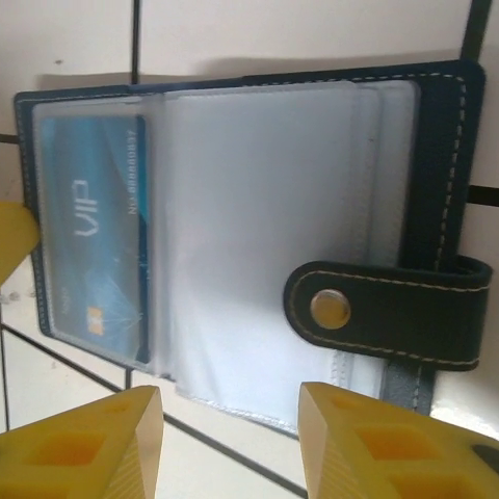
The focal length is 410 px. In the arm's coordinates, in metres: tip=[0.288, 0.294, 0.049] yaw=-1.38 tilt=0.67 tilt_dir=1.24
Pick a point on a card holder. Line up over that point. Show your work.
Card holder: at (276, 174)
Spot straight below the gripper: (291, 358)
Error right in the picture ~ -0.003 m
Error up in the picture ~ 0.053 m
Picture right, in the arm's axes = (cos(yaw), sin(yaw)) = (cos(-1.38), sin(-1.38)) = (0.190, -0.982)
Picture up, in the arm's axes = (-sin(yaw), cos(yaw)) = (0.982, 0.190)
Move = error right * picture right + error up * picture up = -0.003 * (0.190, -0.982) + 0.053 * (0.982, 0.190) = (0.051, 0.013) m
Goal = tip + move = (0.288, 0.294) + (0.051, 0.013) = (0.339, 0.307) m
Distance to move = sqrt(0.051**2 + 0.013**2) = 0.053 m
Lined up already (within 0.02 m)? 0.053 >= 0.02, so no
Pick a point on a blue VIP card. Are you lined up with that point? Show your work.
Blue VIP card: at (90, 163)
Spot straight below the gripper: (291, 358)
Error right in the picture ~ -0.074 m
Error up in the picture ~ 0.059 m
Picture right, in the arm's axes = (cos(yaw), sin(yaw)) = (cos(-1.38), sin(-1.38)) = (0.190, -0.982)
Picture up, in the arm's axes = (-sin(yaw), cos(yaw)) = (0.982, 0.190)
Move = error right * picture right + error up * picture up = -0.074 * (0.190, -0.982) + 0.059 * (0.982, 0.190) = (0.044, 0.084) m
Goal = tip + move = (0.288, 0.294) + (0.044, 0.084) = (0.332, 0.378) m
Distance to move = sqrt(0.044**2 + 0.084**2) = 0.095 m
Lined up (within 0.02 m)? 0.095 >= 0.02, so no
